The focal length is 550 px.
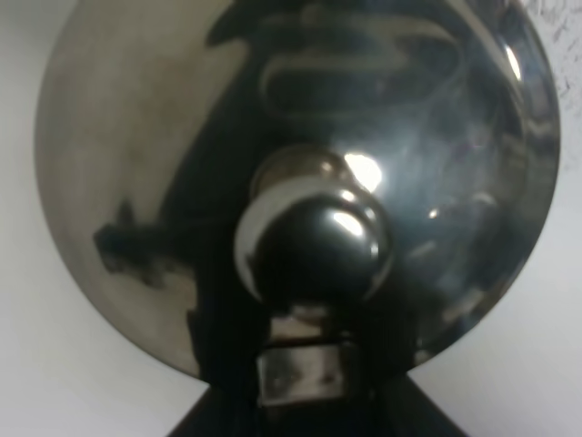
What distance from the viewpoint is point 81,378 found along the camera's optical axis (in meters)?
0.276

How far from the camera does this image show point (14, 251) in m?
0.252

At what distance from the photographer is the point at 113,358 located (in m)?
0.269

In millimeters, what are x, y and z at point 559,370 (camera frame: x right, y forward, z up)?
(122, 251, -69)

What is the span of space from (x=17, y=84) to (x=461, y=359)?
0.223 m

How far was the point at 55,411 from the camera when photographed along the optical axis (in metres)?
0.284

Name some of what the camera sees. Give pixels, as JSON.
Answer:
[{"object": "domed lid", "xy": [183, 182]}]

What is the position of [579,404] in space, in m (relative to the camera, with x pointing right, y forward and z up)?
(0.133, 0.256, -0.086)

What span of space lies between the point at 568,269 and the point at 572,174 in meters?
0.041

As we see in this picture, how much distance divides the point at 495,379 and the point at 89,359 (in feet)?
0.630

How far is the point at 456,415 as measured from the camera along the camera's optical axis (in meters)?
0.264

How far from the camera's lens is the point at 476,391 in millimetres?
259

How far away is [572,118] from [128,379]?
8.97 inches

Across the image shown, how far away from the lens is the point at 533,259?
0.771 ft

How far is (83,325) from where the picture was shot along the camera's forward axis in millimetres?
260
